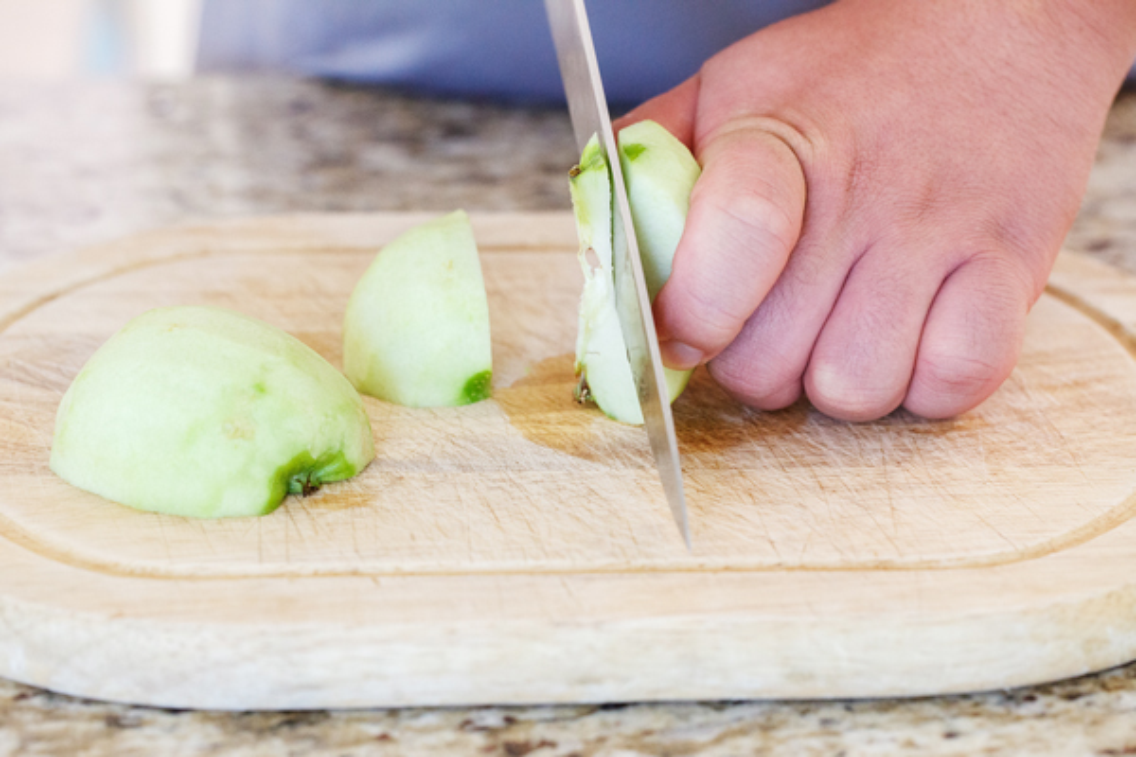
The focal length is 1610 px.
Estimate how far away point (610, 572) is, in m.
0.344
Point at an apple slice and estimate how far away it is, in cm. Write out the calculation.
Location: (207, 417)
Endpoints: (55, 417), (366, 417)
Span in pixels = 366 - 55 = 311 px
Physical span ≈ 7.0 cm
Depth = focal length · physical span / span in pixels = 1610 · 7.0 / 311 = 36.2 cm
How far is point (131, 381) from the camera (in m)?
0.363
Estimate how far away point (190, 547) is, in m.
0.349
